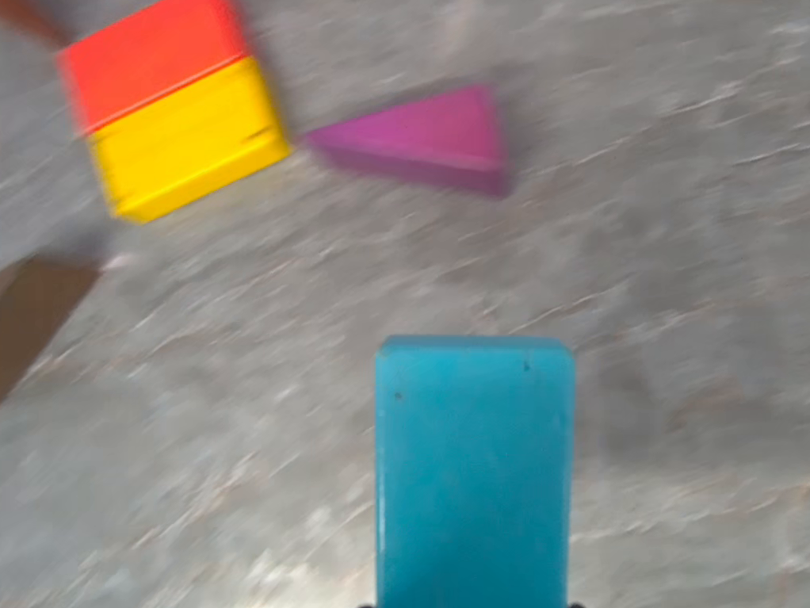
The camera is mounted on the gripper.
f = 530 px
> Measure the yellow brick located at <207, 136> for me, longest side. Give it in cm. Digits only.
6.3
